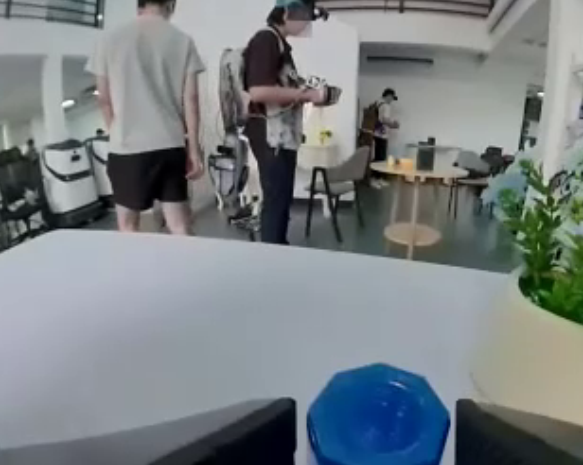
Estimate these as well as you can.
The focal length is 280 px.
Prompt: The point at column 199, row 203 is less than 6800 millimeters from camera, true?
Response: yes

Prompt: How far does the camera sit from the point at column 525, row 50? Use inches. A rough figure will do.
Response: Roughly 128 inches.

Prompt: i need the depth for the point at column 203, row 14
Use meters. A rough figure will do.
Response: 3.44 meters from the camera.

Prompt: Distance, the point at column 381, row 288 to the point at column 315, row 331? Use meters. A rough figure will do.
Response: Best guess: 0.10 meters.

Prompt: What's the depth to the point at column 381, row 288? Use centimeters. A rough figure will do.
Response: Somewhere near 30 centimeters.

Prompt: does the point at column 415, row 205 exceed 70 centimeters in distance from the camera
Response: yes

